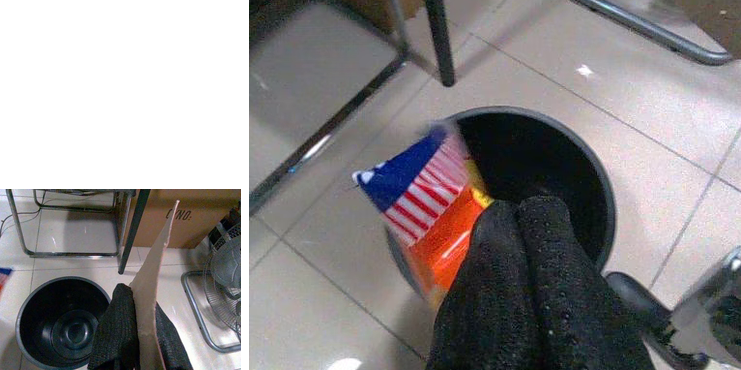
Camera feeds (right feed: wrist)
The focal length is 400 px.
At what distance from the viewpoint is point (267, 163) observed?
0.74 metres

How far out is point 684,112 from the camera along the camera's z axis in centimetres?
80.4

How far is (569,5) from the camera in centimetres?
90.0

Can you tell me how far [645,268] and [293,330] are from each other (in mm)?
609

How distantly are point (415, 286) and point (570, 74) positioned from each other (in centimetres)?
59.6

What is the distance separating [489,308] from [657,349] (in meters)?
0.66

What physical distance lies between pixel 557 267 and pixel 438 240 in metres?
0.06

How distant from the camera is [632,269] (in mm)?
679

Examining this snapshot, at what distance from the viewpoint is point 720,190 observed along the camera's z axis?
74.4cm

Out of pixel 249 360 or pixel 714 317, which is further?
pixel 249 360

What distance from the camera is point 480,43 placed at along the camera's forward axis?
33.64 inches

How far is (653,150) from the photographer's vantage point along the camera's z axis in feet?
2.53

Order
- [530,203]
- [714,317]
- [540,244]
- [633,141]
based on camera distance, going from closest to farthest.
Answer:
[540,244]
[530,203]
[714,317]
[633,141]

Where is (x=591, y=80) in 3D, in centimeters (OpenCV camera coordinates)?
(20.4, -21.9, 82.5)

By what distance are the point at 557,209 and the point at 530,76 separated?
0.78 meters

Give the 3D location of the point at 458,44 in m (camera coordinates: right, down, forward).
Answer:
(-0.080, -0.306, 0.851)

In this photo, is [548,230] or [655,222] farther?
[655,222]

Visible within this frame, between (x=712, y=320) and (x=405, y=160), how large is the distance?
0.36 metres

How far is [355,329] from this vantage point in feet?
2.09

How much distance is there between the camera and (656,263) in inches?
26.94

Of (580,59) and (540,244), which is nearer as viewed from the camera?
(540,244)

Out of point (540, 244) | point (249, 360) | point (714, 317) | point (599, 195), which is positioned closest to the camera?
point (540, 244)

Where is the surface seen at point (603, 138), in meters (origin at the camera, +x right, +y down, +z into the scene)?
(0.215, -0.093, 0.777)
